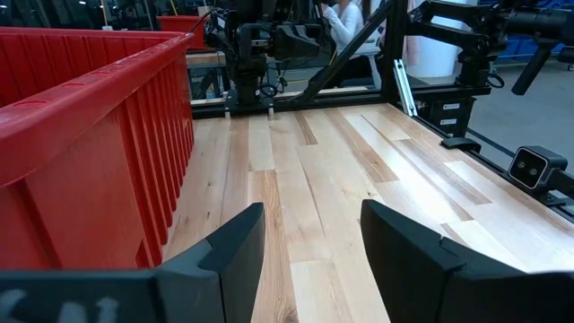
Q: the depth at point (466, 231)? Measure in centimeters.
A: about 32.6 cm
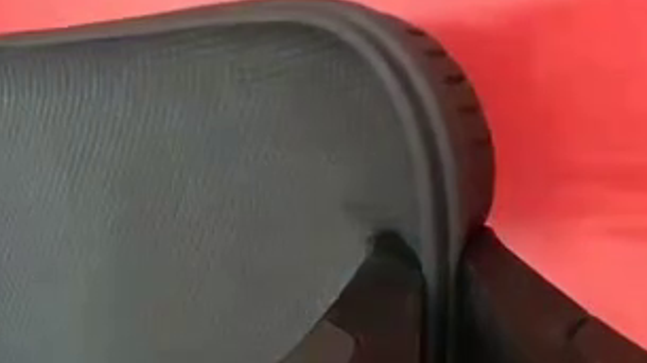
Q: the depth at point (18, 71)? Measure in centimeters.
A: about 15.6 cm
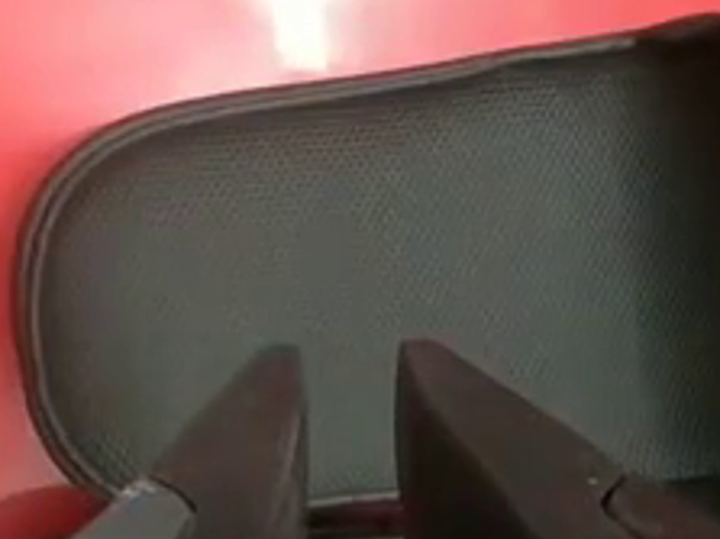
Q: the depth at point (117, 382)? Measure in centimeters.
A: about 20.8 cm
